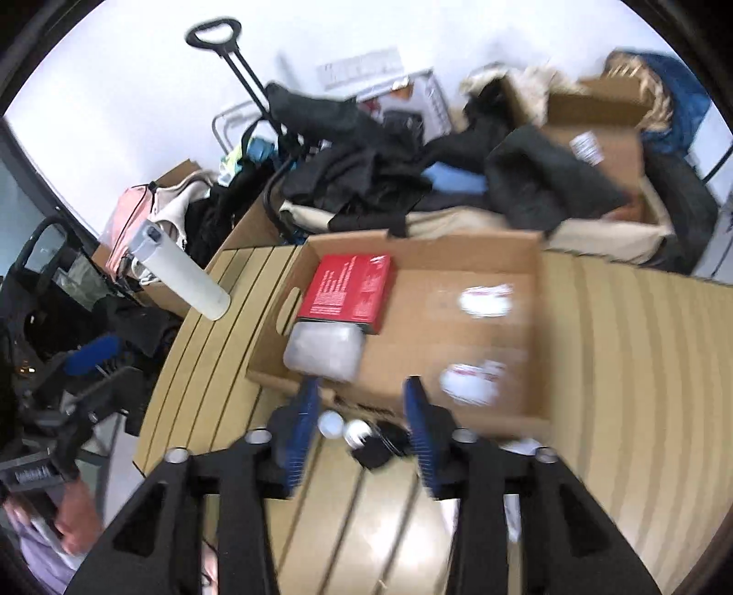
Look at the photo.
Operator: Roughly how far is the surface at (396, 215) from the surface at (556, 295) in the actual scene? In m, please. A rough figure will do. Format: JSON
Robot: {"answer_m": 0.27}
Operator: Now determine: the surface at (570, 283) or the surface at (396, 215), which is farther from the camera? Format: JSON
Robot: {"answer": "surface at (396, 215)"}
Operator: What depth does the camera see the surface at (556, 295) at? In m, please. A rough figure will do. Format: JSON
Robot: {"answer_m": 0.29}
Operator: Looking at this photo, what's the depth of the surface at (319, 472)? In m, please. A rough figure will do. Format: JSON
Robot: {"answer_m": 0.28}
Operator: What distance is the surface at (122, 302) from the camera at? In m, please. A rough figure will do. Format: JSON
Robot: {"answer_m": 0.67}
